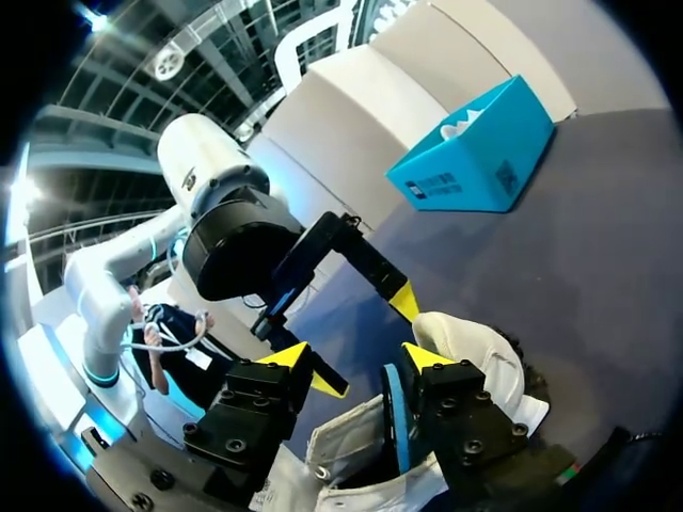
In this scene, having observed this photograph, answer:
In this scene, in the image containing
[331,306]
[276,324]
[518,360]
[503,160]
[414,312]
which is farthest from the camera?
[331,306]

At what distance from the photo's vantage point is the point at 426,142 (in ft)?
1.966

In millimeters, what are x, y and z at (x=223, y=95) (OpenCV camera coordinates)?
(-3224, -4061, 3594)

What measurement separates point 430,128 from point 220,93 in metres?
5.215

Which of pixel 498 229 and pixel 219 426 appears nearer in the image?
pixel 219 426

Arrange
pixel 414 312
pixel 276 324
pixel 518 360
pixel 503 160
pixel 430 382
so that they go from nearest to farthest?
pixel 430 382 < pixel 518 360 < pixel 414 312 < pixel 276 324 < pixel 503 160

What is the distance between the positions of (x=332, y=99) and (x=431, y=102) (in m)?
0.927

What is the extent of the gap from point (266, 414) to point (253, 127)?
6.350 meters

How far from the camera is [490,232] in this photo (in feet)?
0.977

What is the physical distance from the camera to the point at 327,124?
148.0 cm

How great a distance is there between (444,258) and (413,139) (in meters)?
1.490

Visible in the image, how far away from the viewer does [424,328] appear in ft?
0.341

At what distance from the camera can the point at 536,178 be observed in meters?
0.265

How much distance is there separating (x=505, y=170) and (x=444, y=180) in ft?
0.407

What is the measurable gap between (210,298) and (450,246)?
14.03 inches

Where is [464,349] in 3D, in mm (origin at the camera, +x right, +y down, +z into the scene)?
(51, 41, 92)

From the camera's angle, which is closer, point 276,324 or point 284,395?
point 284,395

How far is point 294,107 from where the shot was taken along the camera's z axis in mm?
1427

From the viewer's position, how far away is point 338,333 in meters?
0.474

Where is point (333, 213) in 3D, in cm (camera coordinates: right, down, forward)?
(-1.6, -3.4, 15.5)

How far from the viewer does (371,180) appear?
67.17 inches

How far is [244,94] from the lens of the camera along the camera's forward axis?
3.829m

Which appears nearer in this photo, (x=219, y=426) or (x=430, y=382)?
(x=219, y=426)
